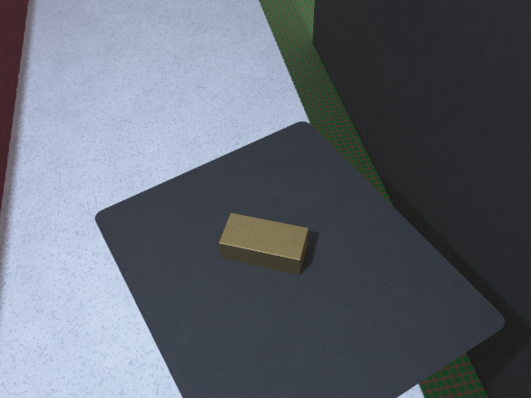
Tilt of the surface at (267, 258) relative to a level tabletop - 90°
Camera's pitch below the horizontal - 50°
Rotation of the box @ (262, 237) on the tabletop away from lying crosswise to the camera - 15°
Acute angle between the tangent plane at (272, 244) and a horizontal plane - 0°
